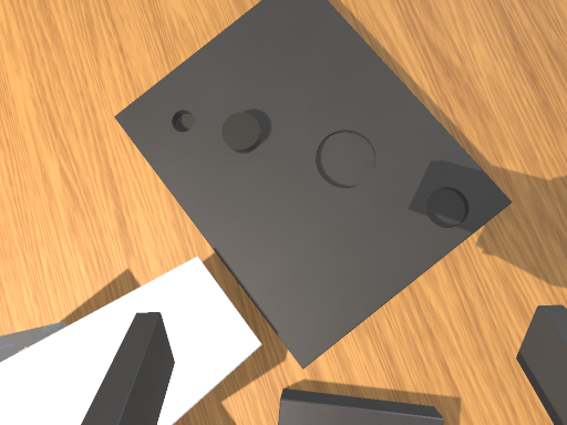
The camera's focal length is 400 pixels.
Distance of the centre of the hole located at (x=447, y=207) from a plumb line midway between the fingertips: 0.071 m
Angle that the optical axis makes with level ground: 81 deg
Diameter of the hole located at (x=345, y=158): 0.030 m
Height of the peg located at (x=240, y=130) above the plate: 0.007 m
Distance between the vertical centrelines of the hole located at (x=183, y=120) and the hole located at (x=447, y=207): 0.143 m
